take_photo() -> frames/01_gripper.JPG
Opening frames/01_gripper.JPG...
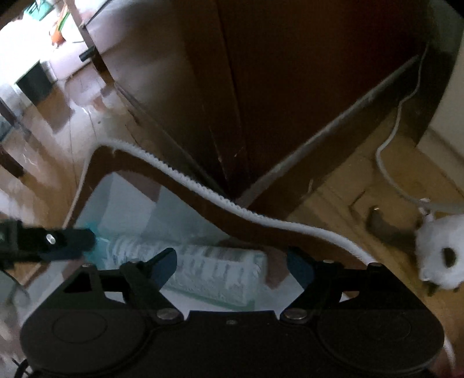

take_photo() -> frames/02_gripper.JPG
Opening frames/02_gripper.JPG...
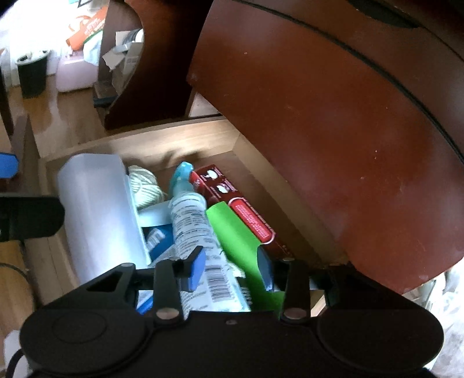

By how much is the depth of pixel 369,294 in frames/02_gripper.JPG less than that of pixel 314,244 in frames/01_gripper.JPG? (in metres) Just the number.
0.133
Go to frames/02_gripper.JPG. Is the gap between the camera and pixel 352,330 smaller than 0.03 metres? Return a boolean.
false
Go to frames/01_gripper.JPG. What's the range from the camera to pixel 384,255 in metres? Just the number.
0.182
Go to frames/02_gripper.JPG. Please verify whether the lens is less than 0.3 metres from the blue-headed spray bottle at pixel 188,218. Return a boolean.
true
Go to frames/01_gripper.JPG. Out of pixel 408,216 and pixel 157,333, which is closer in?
pixel 157,333
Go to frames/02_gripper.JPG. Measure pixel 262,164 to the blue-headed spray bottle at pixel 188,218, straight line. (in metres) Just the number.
0.201
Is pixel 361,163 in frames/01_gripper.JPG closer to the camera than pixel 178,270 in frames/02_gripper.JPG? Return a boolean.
false
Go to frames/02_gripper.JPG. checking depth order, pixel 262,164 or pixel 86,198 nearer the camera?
pixel 86,198
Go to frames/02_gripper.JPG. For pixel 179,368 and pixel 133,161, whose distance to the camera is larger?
pixel 133,161
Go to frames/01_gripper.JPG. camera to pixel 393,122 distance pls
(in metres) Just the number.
0.262
